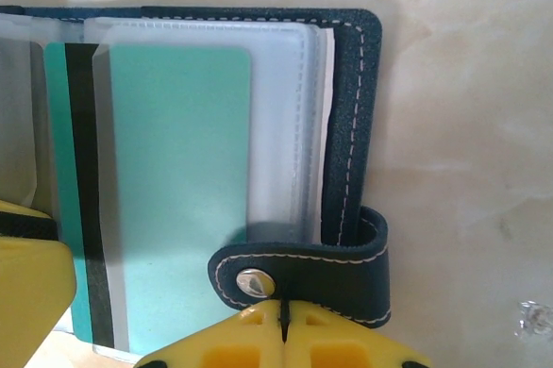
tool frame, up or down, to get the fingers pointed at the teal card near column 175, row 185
Up

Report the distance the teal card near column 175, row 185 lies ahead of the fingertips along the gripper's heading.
Around 1.2 cm

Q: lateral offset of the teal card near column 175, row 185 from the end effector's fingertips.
Left: 2.7 cm

